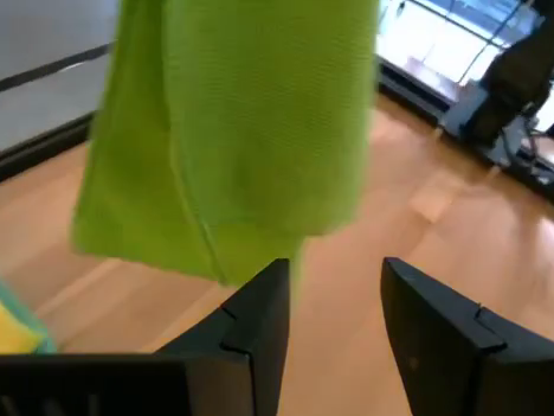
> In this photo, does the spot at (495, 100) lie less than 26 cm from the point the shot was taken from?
No
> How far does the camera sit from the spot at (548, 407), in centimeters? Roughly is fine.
4
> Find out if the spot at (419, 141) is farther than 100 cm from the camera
No
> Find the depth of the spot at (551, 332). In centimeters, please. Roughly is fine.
43
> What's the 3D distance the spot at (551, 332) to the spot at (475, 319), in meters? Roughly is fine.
0.48
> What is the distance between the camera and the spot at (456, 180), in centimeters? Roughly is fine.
56
